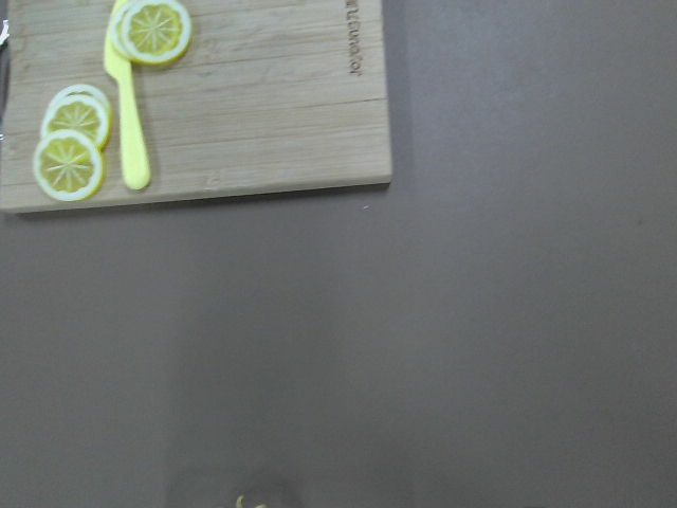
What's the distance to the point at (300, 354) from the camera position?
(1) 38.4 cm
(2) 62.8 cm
1
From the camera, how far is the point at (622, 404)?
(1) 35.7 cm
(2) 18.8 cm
1
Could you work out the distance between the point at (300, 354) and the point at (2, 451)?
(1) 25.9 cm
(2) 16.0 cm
1
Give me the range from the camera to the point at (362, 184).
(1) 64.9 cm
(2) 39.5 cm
2
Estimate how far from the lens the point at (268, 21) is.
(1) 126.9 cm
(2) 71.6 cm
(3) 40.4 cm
3
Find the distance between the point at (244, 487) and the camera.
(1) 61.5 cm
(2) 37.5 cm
2
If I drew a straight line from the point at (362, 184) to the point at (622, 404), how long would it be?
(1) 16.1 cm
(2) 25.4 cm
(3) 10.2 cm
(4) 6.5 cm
2
